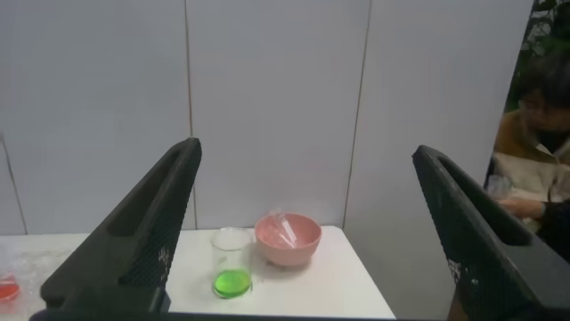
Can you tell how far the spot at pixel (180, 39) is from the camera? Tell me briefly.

Its depth is about 0.611 m.

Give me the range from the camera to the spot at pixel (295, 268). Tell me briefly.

Its depth is about 0.626 m.

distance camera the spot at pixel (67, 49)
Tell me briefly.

0.589 m, roughly.

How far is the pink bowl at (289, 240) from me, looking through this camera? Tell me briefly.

It's roughly 0.690 m from the lens.

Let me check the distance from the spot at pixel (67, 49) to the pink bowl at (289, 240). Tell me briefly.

About 0.628 m, straight-line.

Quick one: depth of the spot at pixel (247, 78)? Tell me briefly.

Its depth is about 0.653 m.

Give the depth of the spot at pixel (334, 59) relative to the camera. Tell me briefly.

Roughly 0.664 m from the viewpoint.

